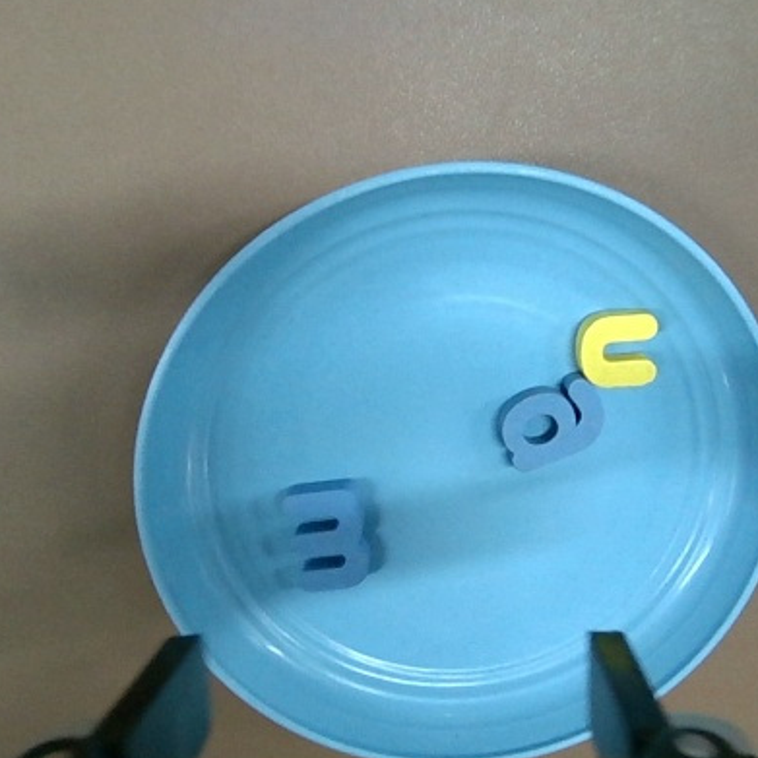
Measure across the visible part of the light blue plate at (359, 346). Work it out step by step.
True size ≈ 19.2 cm
Opposite edges: (180, 627), (739, 299)
Apparent size = √((739 - 180)² + (627 - 299)²) = 648 px
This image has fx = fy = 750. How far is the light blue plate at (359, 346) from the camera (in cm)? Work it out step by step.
Depth = focal length · true size / apparent size = 750 · 19.2 / 648 = 22.2 cm
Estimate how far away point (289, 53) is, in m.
0.207
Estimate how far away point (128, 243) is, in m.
0.218
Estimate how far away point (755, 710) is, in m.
0.284
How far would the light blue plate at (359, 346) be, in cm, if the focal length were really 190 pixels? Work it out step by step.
Depth = focal length · true size / apparent size = 190 · 19.2 / 648 = 5.6 cm
